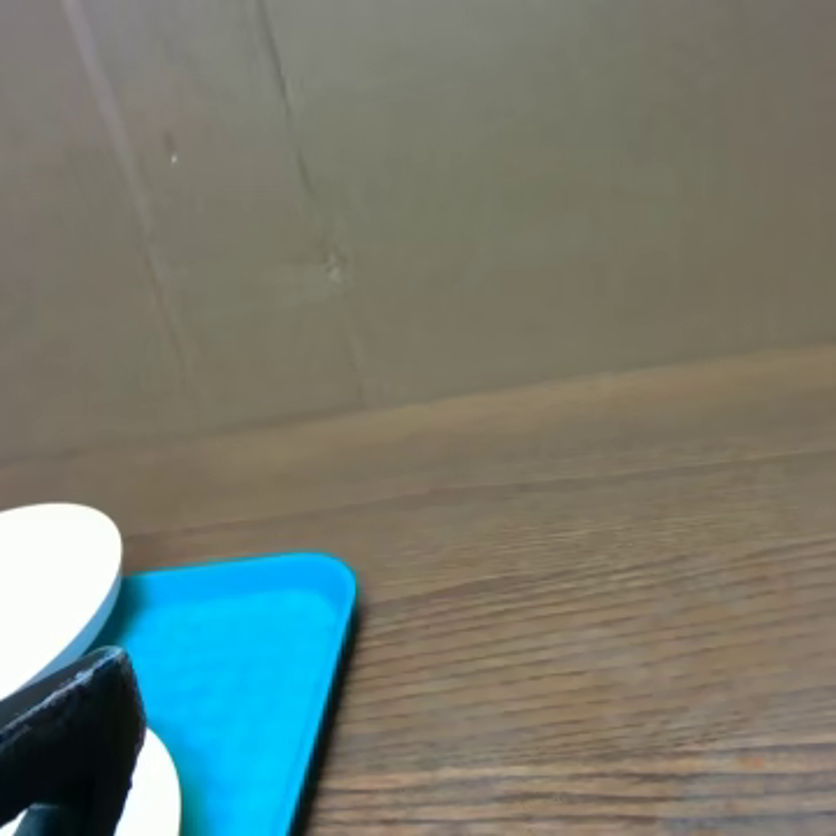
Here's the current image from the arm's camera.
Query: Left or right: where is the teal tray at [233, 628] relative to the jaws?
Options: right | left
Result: left
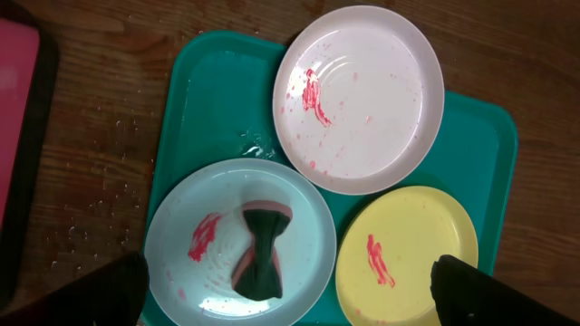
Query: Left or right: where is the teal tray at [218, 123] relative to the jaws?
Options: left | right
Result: left
